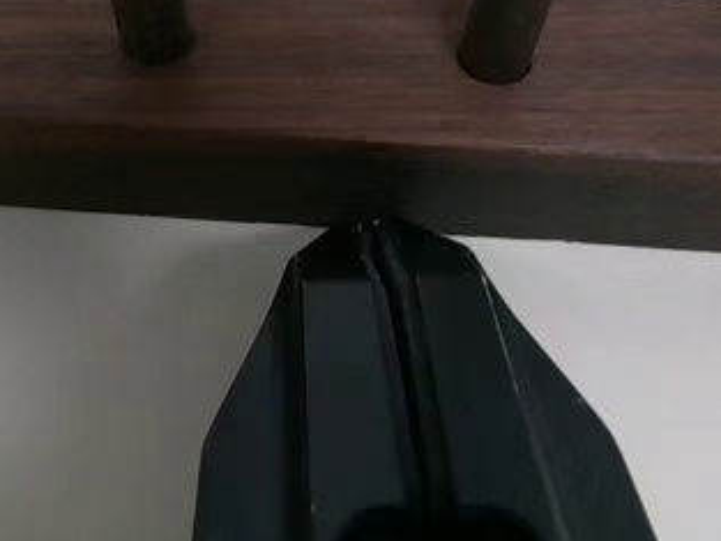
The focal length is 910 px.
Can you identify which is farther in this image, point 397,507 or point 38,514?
point 38,514

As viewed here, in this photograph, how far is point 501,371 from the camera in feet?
0.237

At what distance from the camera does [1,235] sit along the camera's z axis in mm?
103

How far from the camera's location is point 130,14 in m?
0.083

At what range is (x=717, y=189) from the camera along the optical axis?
0.093m

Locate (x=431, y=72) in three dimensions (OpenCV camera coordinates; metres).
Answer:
(0.007, -0.020, 0.091)

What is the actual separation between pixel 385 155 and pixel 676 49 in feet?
0.107

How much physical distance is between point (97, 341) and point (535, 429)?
2.13 inches

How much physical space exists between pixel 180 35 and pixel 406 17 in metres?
0.024

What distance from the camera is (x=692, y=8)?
9.7cm

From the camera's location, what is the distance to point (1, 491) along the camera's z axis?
0.093 metres

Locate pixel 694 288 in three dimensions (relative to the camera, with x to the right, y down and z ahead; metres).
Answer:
(0.037, 0.002, 0.107)

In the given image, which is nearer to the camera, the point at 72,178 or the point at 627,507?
the point at 627,507

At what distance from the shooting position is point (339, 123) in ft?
0.286

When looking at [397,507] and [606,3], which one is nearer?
[397,507]

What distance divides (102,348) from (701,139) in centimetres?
6.7

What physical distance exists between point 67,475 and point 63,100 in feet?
0.128

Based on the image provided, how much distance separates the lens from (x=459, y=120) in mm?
88

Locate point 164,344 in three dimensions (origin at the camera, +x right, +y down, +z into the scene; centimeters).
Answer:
(-2.2, 0.8, 10.3)

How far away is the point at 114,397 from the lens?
100 mm

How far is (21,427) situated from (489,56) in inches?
2.45
